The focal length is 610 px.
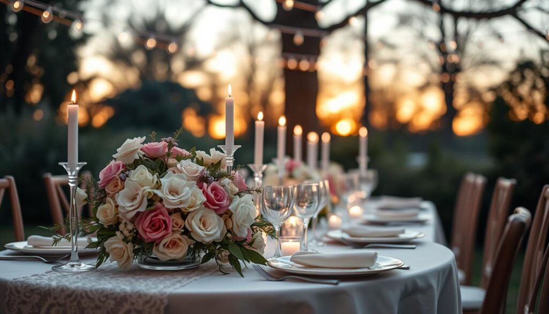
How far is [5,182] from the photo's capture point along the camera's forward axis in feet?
7.49

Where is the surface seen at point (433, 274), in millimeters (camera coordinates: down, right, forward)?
(308, 417, 1609)

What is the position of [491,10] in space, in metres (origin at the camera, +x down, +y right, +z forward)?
(-1.50, 2.22, 6.27)

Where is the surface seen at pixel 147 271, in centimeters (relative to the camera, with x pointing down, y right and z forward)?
(29, -32, 156)

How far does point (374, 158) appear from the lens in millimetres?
6586

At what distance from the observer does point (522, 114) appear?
608 cm

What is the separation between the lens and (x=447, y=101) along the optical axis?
6.81 metres

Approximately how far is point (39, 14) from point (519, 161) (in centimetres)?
467

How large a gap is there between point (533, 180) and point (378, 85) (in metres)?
1.93

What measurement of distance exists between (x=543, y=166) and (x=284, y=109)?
2.66 m

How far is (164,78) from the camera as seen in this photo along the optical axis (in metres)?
7.35

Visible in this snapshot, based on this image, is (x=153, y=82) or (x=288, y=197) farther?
(x=153, y=82)

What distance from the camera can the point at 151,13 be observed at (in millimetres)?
7195

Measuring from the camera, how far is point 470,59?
6680mm

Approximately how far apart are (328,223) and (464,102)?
4381 mm

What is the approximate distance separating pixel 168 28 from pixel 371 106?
2.58 metres

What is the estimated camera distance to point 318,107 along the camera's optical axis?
707cm

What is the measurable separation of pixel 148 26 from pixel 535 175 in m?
4.53

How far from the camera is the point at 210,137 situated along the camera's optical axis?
7121 mm

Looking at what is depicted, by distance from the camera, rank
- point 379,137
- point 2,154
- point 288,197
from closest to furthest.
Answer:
point 288,197, point 2,154, point 379,137

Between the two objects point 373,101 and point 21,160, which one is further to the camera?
point 373,101

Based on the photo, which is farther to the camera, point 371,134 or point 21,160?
point 371,134

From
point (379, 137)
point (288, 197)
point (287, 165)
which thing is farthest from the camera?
point (379, 137)
